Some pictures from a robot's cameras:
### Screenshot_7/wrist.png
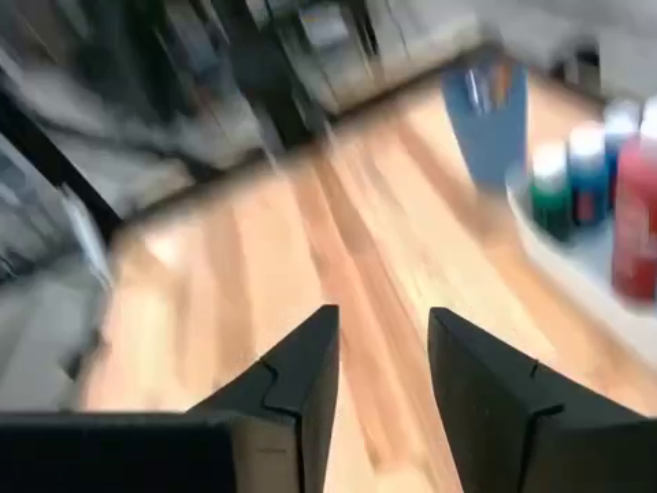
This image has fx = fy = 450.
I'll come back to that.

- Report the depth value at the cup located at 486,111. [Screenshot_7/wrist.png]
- 42.8 centimeters
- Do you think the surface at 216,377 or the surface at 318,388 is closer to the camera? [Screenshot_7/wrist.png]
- The surface at 318,388
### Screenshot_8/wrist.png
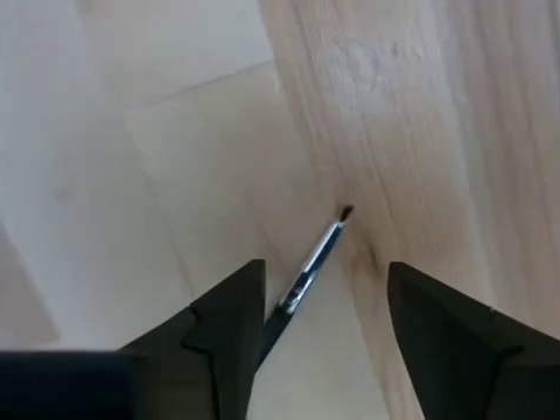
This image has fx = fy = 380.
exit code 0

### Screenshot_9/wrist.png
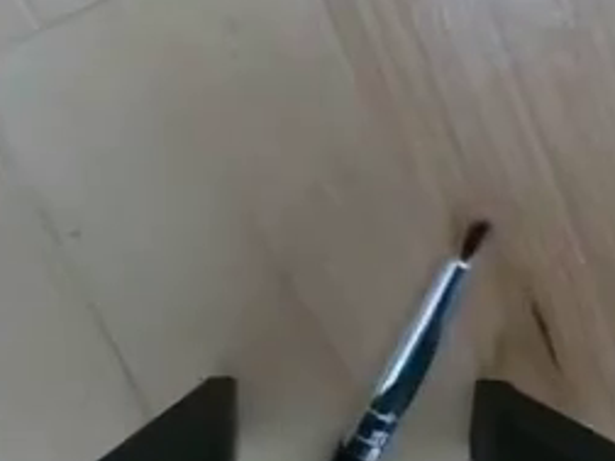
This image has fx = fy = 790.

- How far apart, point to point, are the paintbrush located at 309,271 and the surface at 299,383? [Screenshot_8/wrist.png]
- 3.9 centimeters
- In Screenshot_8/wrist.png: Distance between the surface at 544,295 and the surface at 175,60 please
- 13.1 centimeters
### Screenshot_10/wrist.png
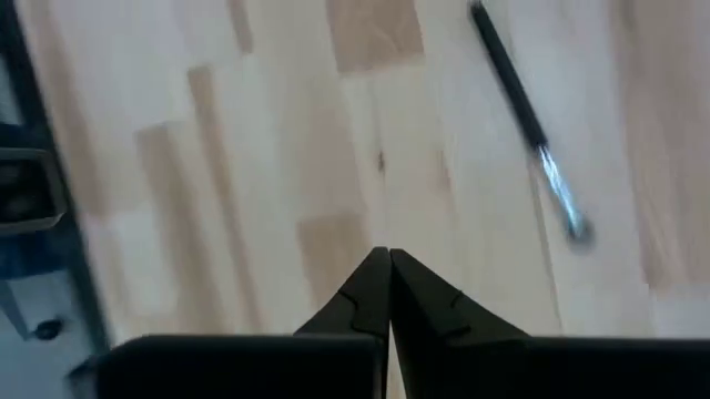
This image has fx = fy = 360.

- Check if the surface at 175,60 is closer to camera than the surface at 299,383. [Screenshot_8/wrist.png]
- Yes
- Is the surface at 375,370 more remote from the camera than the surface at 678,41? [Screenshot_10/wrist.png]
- No
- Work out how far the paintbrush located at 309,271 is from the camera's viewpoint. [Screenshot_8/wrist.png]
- 11.4 centimeters
